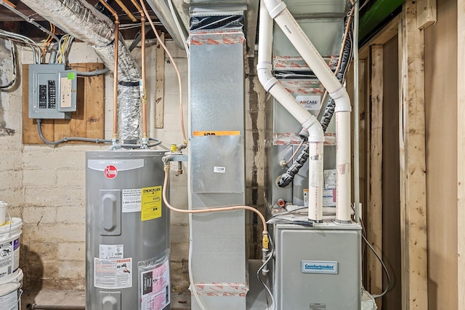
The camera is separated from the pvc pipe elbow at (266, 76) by 149 cm.
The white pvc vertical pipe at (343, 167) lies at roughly 146 cm from the camera.
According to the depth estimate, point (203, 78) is 158 cm from the camera.
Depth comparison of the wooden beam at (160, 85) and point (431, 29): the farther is the wooden beam at (160, 85).
